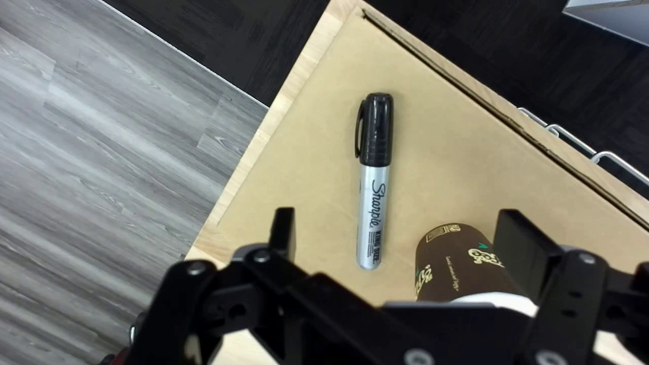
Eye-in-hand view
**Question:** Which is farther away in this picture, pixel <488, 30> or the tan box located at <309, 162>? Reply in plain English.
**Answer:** Of pixel <488, 30> and the tan box located at <309, 162>, the one with the larger depth is pixel <488, 30>.

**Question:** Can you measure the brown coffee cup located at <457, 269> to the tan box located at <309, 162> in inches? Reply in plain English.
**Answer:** Going straight from the brown coffee cup located at <457, 269> to the tan box located at <309, 162> covers 5.2 inches.

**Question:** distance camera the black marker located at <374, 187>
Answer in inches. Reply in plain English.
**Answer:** The distance between the camera and the black marker located at <374, 187> comes out to 10.6 inches.

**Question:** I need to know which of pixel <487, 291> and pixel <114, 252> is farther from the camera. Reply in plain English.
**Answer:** In this photo, of pixel <487, 291> and pixel <114, 252>, the more distant one is pixel <114, 252>.

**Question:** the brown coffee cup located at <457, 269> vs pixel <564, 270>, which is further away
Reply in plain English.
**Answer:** Between the brown coffee cup located at <457, 269> and pixel <564, 270>, the object deeper in the scene is the brown coffee cup located at <457, 269>.

